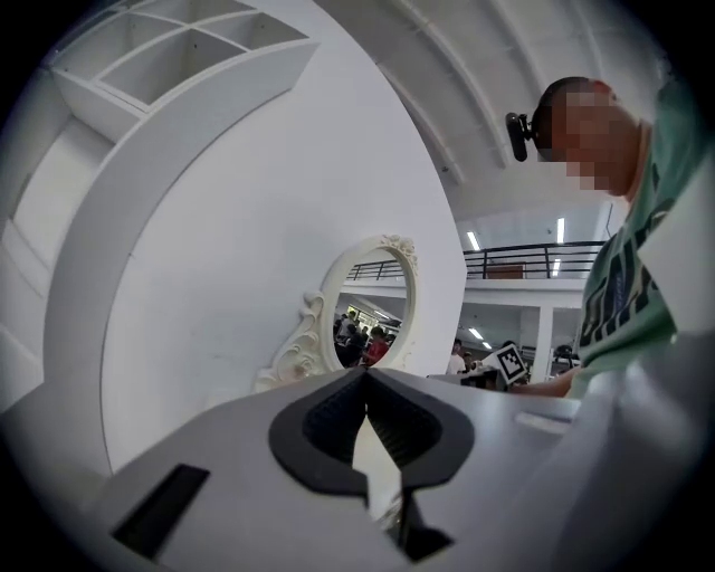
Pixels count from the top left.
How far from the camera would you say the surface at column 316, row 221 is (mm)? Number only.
561
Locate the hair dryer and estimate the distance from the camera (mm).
Hair dryer not visible.
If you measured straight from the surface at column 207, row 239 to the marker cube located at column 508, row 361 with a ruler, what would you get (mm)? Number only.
747
